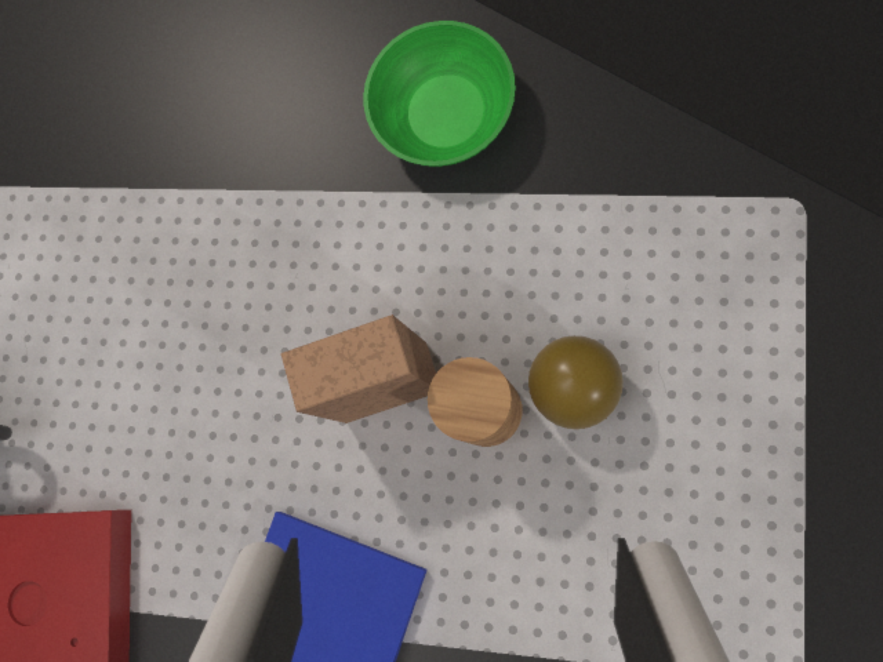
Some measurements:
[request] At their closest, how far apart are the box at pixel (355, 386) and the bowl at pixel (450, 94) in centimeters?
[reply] 11 cm
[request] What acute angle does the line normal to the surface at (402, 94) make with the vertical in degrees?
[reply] 40 deg
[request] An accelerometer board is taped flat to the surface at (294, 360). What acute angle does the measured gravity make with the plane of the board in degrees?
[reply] 90 deg
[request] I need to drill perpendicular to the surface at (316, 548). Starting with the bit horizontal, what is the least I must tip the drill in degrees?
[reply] 90 deg
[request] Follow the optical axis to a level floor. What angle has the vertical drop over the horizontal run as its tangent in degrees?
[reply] 76 deg
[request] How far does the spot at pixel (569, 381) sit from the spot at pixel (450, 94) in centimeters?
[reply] 23 cm
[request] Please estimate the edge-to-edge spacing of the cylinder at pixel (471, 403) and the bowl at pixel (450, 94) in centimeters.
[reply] 13 cm
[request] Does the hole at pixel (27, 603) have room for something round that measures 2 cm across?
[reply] yes
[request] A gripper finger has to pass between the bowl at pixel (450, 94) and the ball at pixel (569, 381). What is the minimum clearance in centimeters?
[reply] 13 cm
